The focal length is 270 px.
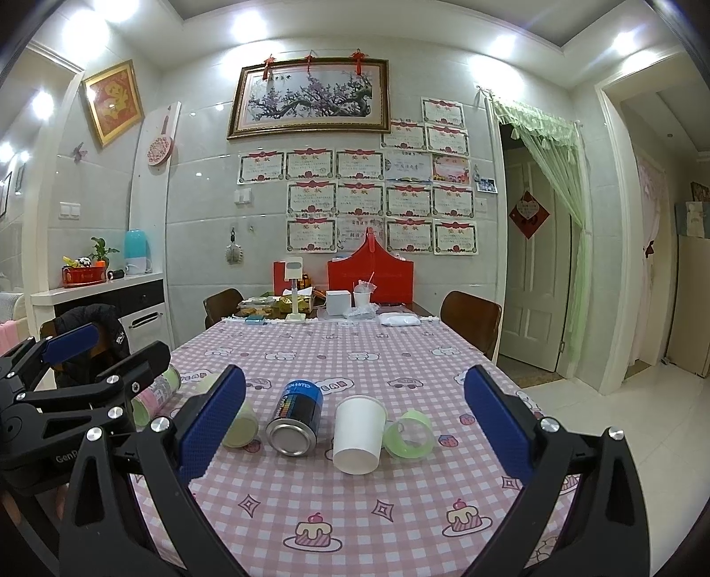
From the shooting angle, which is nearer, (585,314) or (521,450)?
(521,450)

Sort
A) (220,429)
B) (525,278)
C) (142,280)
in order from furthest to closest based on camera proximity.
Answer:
(525,278) > (142,280) > (220,429)

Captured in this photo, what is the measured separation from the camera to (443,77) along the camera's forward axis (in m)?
1.330

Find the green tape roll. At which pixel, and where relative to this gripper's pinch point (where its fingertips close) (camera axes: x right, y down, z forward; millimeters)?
[411, 433], offset (72, 148, 184)

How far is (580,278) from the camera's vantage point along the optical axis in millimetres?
1552

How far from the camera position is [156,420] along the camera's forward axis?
0.208ft

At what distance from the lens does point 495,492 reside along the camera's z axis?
0.217 metres

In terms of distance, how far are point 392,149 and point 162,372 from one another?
1.568 m

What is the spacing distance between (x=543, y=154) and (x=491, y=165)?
1.557 ft

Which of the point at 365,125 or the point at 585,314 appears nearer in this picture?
the point at 365,125

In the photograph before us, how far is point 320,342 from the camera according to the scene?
0.770 meters

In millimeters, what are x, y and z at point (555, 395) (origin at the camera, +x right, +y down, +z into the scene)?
(1481, 777, 1497)

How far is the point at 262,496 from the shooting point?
0.748ft

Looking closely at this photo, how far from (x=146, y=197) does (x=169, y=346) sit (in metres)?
0.989

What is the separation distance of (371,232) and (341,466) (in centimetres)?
113.3

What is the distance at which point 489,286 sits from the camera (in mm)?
1532

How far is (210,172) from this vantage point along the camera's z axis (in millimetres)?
1375

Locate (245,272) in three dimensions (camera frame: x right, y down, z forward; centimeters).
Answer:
(-61.3, -9.9, 147.1)
